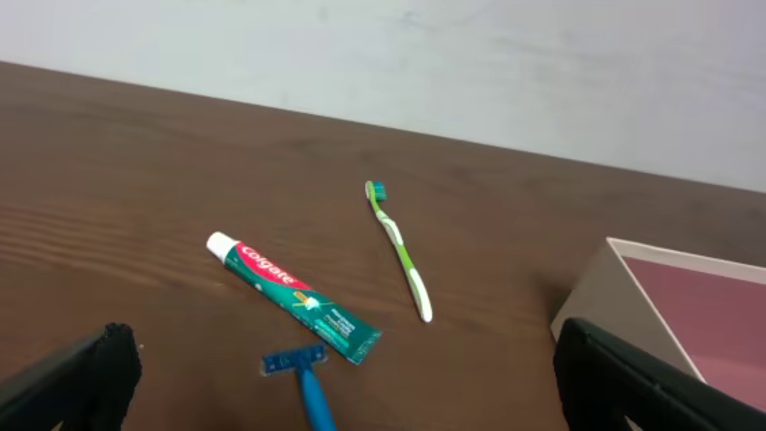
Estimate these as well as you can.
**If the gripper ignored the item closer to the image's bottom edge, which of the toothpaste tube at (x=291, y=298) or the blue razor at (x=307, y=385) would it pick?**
the toothpaste tube

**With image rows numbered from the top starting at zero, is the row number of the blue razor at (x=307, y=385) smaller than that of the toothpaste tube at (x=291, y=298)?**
no

